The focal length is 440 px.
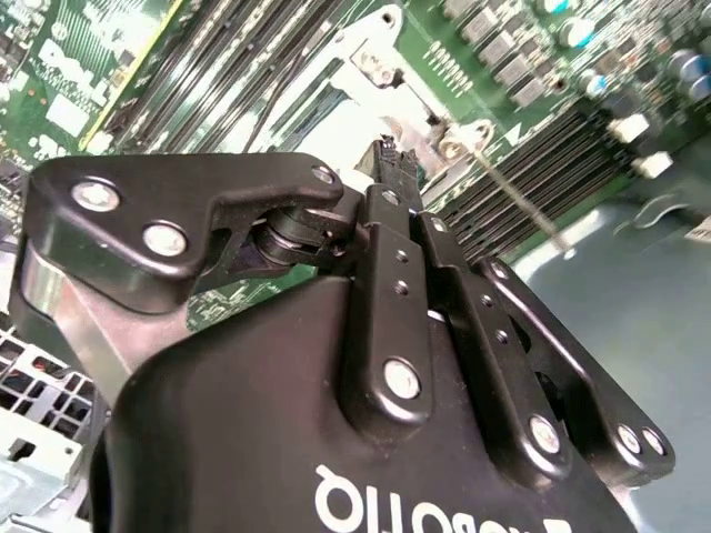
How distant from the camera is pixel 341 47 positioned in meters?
0.159

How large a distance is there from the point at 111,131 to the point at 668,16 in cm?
20.5

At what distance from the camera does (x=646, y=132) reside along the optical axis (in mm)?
160

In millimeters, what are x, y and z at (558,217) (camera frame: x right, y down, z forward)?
(91, -21, 196)

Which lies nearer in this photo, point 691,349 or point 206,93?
point 691,349

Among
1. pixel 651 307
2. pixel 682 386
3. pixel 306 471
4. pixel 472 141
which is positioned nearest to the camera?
pixel 306 471

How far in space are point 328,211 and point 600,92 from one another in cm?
11.7

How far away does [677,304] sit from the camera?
148 millimetres

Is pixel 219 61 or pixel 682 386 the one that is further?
pixel 219 61

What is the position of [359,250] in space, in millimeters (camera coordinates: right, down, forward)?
(2, -4, 110)

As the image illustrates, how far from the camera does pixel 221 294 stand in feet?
0.751

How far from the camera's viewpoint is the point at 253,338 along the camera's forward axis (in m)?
0.070

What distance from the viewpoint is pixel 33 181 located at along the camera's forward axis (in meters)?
0.068

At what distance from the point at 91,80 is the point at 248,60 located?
64 mm

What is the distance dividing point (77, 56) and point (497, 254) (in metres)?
0.193

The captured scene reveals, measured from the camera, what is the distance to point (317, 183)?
113mm

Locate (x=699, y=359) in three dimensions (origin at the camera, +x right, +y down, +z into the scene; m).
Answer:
(0.105, 0.029, 0.132)

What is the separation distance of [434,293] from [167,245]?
0.216ft

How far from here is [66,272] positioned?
0.231ft

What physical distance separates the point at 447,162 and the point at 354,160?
0.123 ft

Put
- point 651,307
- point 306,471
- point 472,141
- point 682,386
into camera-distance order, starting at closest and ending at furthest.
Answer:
point 306,471 < point 682,386 < point 651,307 < point 472,141

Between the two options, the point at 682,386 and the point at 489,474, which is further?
the point at 682,386

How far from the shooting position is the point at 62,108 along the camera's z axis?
0.576ft
